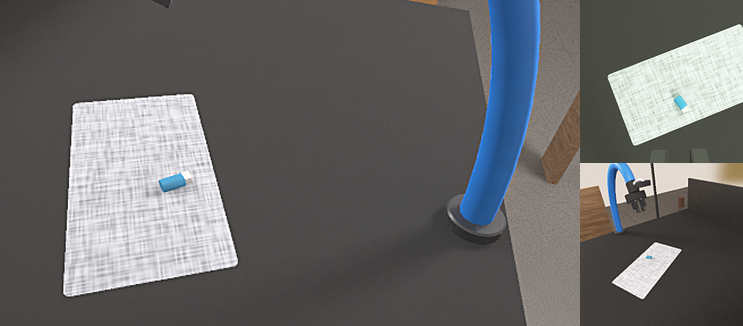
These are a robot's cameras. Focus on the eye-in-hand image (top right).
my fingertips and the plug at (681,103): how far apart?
~29.1 cm

